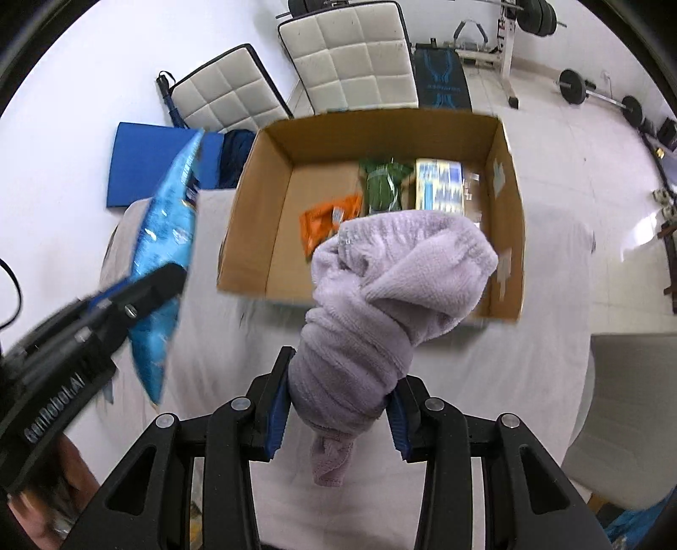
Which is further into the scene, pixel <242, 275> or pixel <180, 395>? pixel <180, 395>
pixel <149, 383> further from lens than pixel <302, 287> no
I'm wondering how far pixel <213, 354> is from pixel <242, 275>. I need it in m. 0.176
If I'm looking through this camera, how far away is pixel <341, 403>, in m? 0.084
